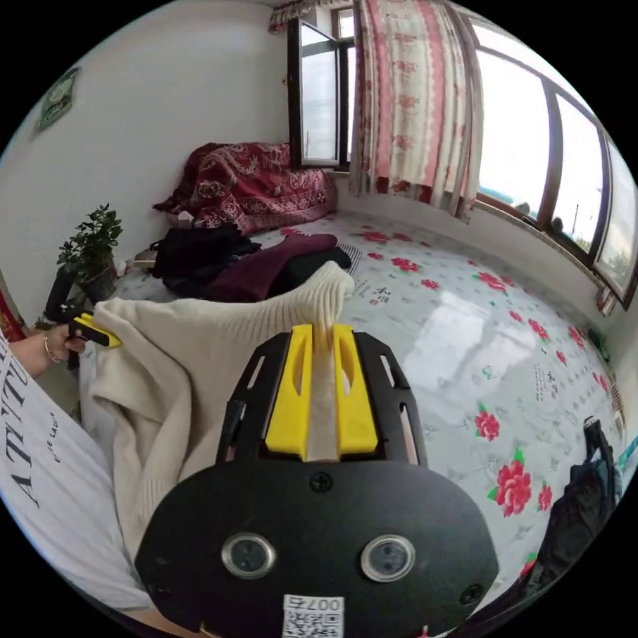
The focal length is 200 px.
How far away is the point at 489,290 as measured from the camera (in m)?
0.806

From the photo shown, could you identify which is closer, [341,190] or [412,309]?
[412,309]

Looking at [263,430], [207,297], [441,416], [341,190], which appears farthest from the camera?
[341,190]

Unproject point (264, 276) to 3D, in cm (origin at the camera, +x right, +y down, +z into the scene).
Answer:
(-13.2, -10.4, 46.5)

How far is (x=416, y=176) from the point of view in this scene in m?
1.063

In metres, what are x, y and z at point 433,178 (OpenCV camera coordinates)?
(0.770, -0.949, 1.009)

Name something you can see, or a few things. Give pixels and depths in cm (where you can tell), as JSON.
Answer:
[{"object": "sweater", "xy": [185, 351]}, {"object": "plant", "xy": [94, 252]}, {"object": "red patterned quilt", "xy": [255, 182], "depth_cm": 101.0}]

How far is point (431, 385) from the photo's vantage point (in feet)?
1.417

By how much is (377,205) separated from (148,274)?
1592 mm

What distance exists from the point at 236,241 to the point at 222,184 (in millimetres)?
589

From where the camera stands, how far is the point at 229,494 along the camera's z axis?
0.037 metres

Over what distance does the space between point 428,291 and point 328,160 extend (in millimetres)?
1379

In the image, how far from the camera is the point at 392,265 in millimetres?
892

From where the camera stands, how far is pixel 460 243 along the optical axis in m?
1.147

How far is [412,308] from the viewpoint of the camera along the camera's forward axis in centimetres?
65.8

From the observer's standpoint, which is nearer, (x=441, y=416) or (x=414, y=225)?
(x=441, y=416)

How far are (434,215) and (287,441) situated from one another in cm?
158.2

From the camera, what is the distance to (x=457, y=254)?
108.6 cm
